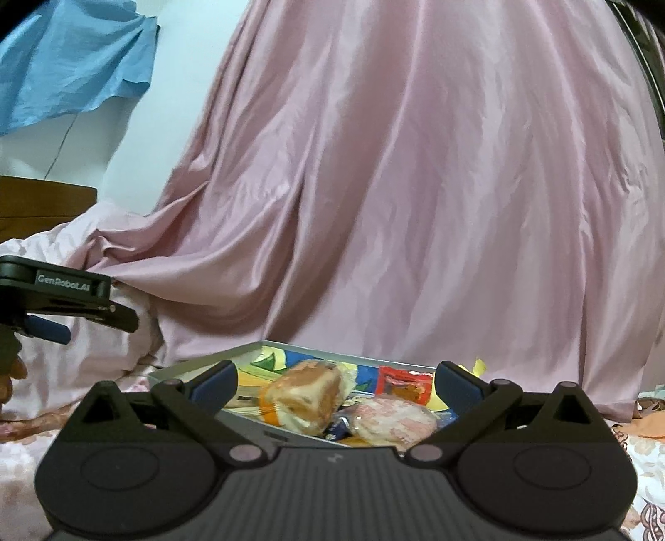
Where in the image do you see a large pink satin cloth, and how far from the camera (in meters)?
(416,187), 0.537 meters

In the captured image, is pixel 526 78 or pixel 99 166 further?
pixel 99 166

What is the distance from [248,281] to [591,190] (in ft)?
2.224

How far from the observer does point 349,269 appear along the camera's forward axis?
1.930ft

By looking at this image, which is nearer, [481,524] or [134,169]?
[481,524]

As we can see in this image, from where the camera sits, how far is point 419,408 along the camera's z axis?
26.4 cm

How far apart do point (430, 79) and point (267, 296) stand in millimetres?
547

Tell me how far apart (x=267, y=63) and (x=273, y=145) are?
20.9cm

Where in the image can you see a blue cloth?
(70, 62)

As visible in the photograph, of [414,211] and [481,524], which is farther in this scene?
[414,211]

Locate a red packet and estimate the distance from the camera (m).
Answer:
(405, 383), 0.393 m

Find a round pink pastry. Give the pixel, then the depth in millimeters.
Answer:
[392, 420], 241 millimeters

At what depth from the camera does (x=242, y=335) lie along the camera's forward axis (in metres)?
0.530

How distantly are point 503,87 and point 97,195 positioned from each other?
154.6cm

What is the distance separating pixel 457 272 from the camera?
475 millimetres

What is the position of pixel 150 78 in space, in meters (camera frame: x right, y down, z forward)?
(-0.853, -0.966, 0.972)

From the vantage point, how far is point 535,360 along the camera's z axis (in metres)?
0.471

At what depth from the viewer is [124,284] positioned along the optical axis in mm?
402

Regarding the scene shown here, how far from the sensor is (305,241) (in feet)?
1.634

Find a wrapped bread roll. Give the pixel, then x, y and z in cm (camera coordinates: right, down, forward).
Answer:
(306, 399), at (-2.6, 9.4, 25.0)

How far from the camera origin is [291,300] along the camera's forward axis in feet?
1.802

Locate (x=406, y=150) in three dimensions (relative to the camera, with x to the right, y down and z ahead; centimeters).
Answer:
(14.0, -27.6, 56.0)
